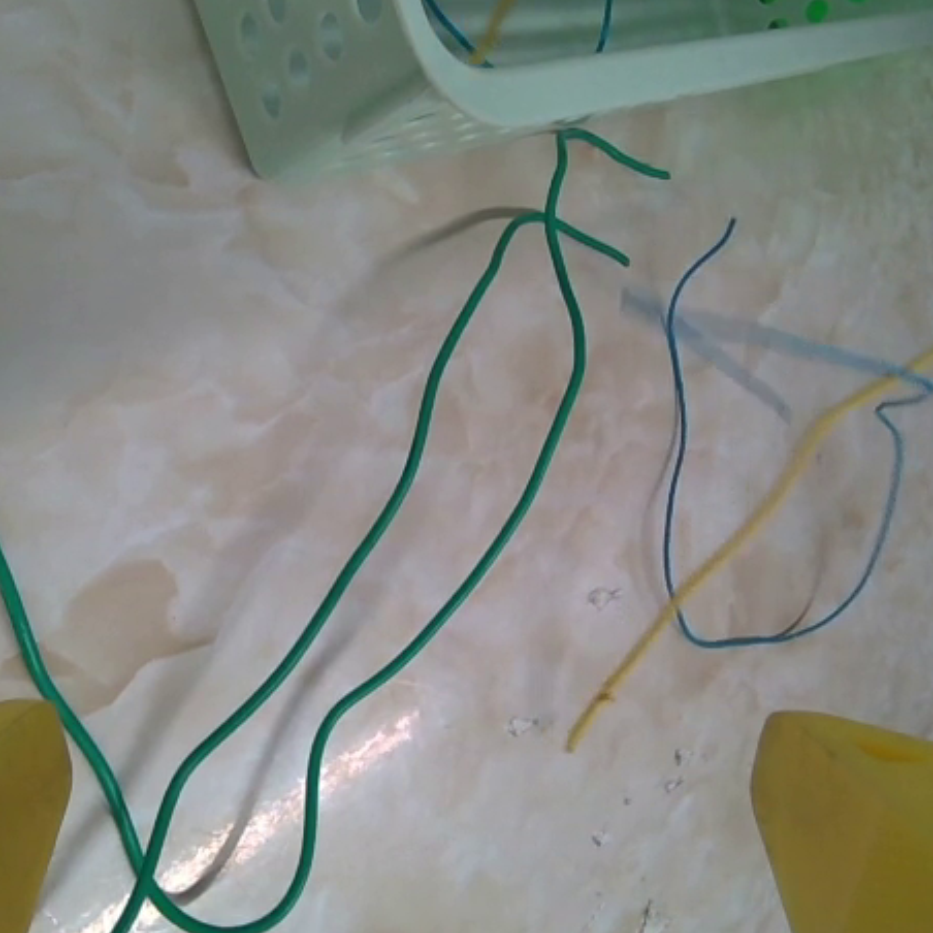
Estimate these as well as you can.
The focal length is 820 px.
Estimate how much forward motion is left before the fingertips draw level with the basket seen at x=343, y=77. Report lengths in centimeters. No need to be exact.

11 centimeters from the fingertips.

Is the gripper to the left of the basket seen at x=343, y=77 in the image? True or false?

false

